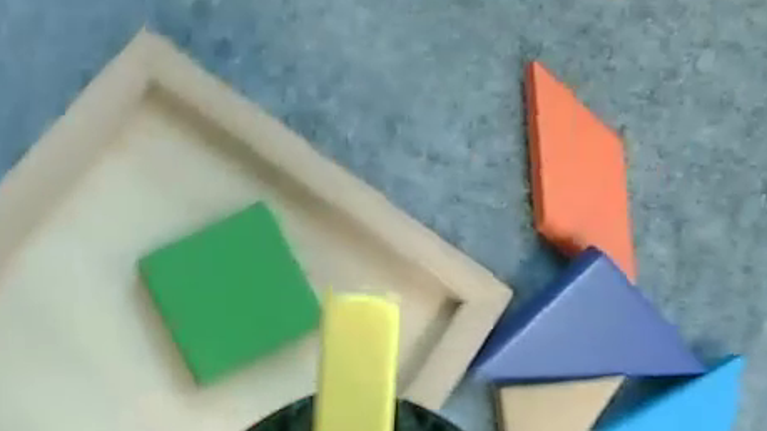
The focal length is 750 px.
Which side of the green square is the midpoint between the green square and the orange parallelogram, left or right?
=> Right
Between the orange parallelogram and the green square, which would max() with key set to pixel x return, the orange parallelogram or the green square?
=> The orange parallelogram
